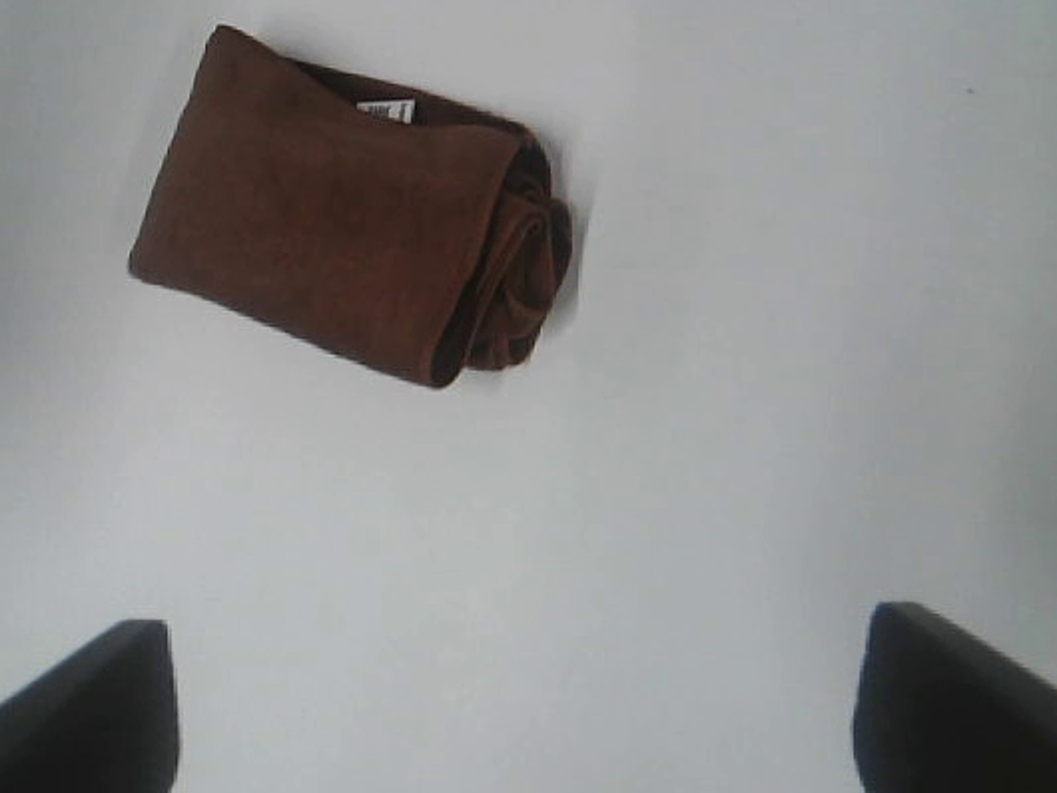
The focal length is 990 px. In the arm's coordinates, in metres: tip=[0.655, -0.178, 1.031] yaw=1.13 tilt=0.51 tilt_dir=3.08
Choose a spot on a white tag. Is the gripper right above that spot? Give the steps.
White tag: at (399, 110)
Where the gripper would land: (635, 580)
Gap right in the image ≈ -0.095 m
Gap up in the image ≈ 0.194 m
Image right, in the arm's axes = (cos(yaw), sin(yaw)) = (cos(1.13), sin(1.13)) = (0.427, 0.904)
Image up, in the arm's axes = (-sin(yaw), cos(yaw)) = (-0.904, 0.427)
Move = gap right × image right + gap up × image up = -0.095 × (0.427, 0.904) + 0.194 × (-0.904, 0.427) = (-0.216, -0.003) m
Target = tip + move = (0.655, -0.178) + (-0.216, -0.003) = (0.439, -0.181) m
Length of the move = √((-0.216)² + (-0.003)²) = 0.216 m
Lined up (within 0.02 m)? 0.216 ≥ 0.02, so no
